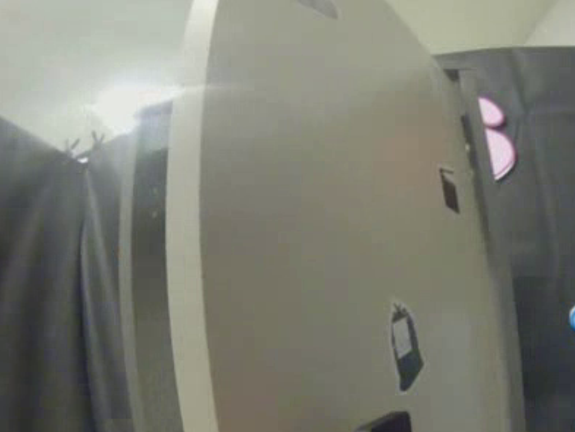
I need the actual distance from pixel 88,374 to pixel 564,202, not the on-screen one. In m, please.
about 1.02 m
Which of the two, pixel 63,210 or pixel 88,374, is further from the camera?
pixel 63,210
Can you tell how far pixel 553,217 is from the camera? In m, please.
about 0.76 m
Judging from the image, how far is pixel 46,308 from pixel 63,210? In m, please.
about 0.27 m
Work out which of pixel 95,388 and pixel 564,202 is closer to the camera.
pixel 564,202
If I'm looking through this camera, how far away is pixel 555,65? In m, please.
about 0.84 m
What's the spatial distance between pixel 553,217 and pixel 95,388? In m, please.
about 0.97 m
